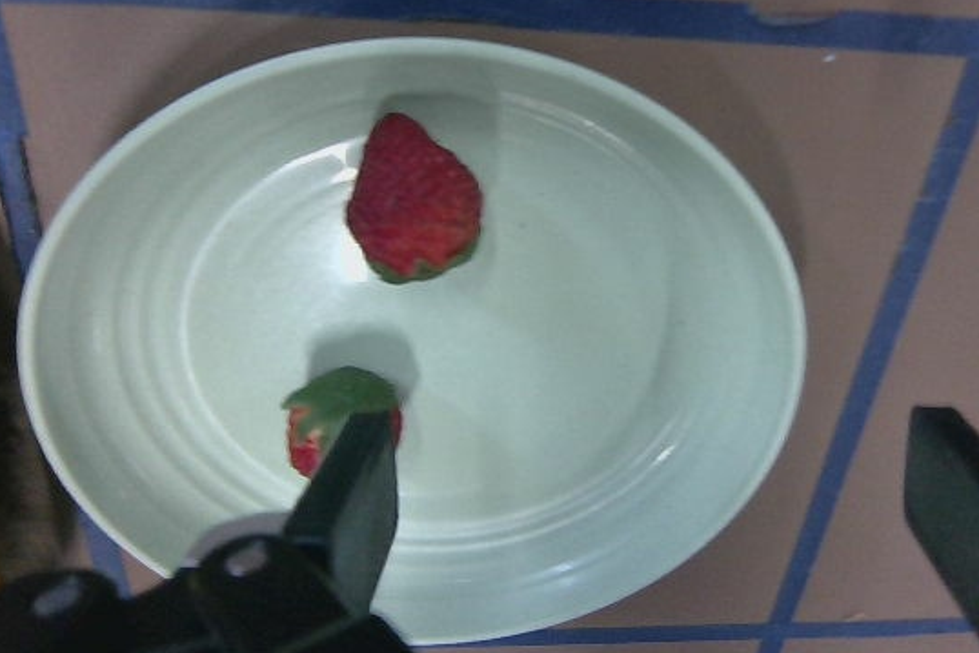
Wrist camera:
[request] Using the wrist camera's axes, express the position of the plate located at (599, 375) relative to the small red strawberry located at (413, 208) as left/right, up/down and forward/back distances. (in m) Roughly is fine.
[reply] right: 0.04 m, down: 0.05 m, forward: 0.06 m
[request] Assess: is the small red strawberry located at (413, 208) narrow enough for a finger spread of 0.02 m? (yes/no)
[reply] no
